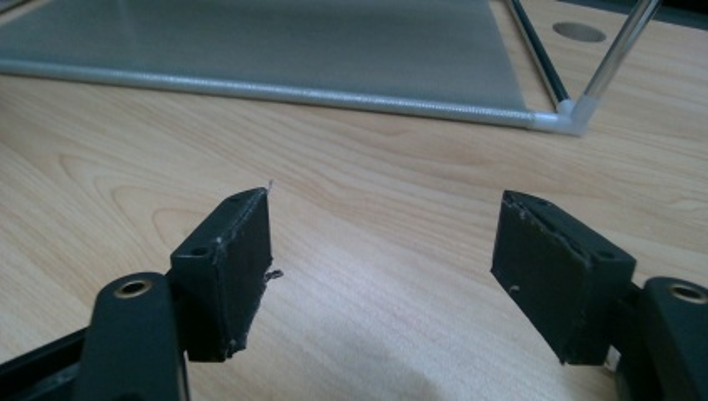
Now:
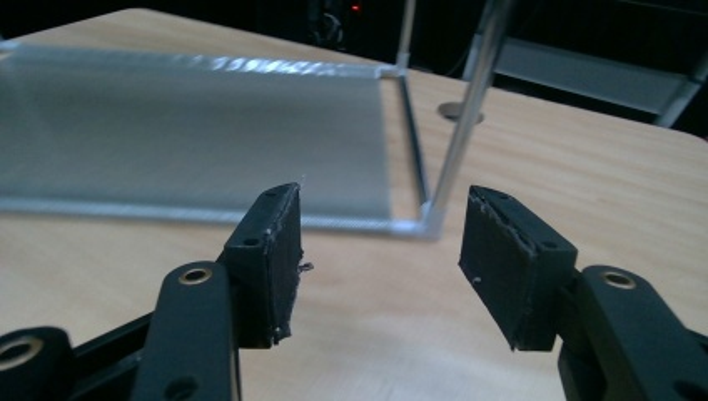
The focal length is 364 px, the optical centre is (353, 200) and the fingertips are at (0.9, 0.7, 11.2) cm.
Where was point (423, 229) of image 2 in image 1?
[567, 124]
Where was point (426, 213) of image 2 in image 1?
[570, 108]
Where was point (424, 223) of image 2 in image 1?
[570, 116]
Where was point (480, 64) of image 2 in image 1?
out of view
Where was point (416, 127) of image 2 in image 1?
[538, 42]
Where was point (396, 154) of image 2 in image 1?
[519, 63]
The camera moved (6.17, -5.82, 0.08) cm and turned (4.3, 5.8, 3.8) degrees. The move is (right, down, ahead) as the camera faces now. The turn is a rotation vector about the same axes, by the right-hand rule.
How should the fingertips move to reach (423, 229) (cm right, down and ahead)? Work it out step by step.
Same point in image 1: (567, 124)
Lens distortion: small
With the camera's turn undone = (567, 124) rotated by (-4.3, -5.8, -3.8) degrees = (513, 143)
Disparity in x = 513 − 423 = 90 px
Pixels from centre = 513 − 353 = 160 px
Depth = (focal length × move right − pixels from centre × move ahead) ÷ disparity = (364 × 6.17 − 160 × 0.08) ÷ 90 = (2245.88 − 12.8) ÷ 90 = 2233.08 ÷ 90 = 24.8 cm
Right of the camera = (x − centre x) × depth ÷ focal length = (423 − 353) × 24.8 ÷ 364 = 4.8 cm
Down from the camera = (y − centre y) × depth ÷ focal length = (229 − 200) × 24.8 ÷ 364 = 2.0 cm
Offset = (right, down, depth) − fingertips = (4.8, 2.0, 24.8) − (0.9, 0.7, 11.2) = (3.9, 1.3, 13.6) cm
Between the fingers? no
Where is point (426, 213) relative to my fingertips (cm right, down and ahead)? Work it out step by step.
Same point in image 1: (570, 108)
Lens distortion: small
With the camera's turn undone = (570, 108) rotated by (-4.3, -5.8, -3.8) degrees = (515, 129)
Disparity in x = 515 − 426 = 89 px
Pixels from centre = 515 − 353 = 162 px
Depth = (focal length × move right − pixels from centre × move ahead) ÷ disparity = (364 × 6.17 − 162 × 0.08) ÷ 89 = (2245.88 − 12.96) ÷ 89 = 2232.92 ÷ 89 = 25.1 cm
Right of the camera = (x − centre x) × depth ÷ focal length = (426 − 353) × 25.1 ÷ 364 = 5.0 cm
Down from the camera = (y − centre y) × depth ÷ focal length = (213 − 200) × 25.1 ÷ 364 = 0.9 cm
Offset = (right, down, depth) − fingertips = (5.0, 0.9, 25.1) − (0.9, 0.7, 11.2) = (4.1, 0.2, 13.9) cm
Between the fingers? no
